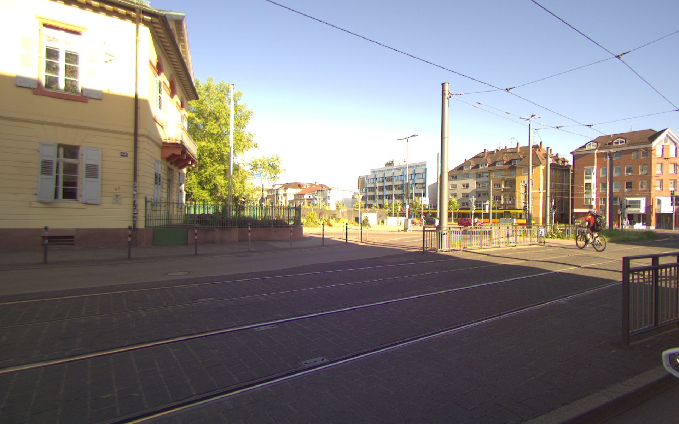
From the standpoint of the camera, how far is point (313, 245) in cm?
1536

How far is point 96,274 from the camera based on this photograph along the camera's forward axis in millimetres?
7941

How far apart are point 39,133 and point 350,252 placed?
11.7m

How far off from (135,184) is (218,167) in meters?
43.4

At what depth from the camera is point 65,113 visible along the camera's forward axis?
12590mm

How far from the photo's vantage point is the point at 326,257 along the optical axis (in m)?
11.1

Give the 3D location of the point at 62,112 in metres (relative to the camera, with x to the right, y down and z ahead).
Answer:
(-10.06, -3.52, 12.53)

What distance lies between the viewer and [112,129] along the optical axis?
43.7 feet

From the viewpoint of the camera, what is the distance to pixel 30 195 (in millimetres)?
12140

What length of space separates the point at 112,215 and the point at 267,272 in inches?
353

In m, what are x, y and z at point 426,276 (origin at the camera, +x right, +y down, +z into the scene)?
(1.87, 1.32, 7.75)

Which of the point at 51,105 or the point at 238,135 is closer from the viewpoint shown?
the point at 51,105

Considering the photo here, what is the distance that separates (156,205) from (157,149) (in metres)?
2.48

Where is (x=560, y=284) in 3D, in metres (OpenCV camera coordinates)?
(4.46, 1.38, 7.11)

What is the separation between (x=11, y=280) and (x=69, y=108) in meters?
8.11

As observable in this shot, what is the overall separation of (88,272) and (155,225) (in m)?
8.20

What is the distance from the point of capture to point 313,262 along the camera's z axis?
31.0ft

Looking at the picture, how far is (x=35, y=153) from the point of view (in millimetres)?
12189

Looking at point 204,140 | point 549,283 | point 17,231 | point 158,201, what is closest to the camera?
point 549,283

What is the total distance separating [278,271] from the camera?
26.5ft

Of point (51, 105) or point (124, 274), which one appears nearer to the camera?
point (124, 274)

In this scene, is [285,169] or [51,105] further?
[285,169]

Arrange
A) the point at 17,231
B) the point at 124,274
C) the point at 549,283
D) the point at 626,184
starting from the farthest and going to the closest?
the point at 626,184 → the point at 17,231 → the point at 124,274 → the point at 549,283
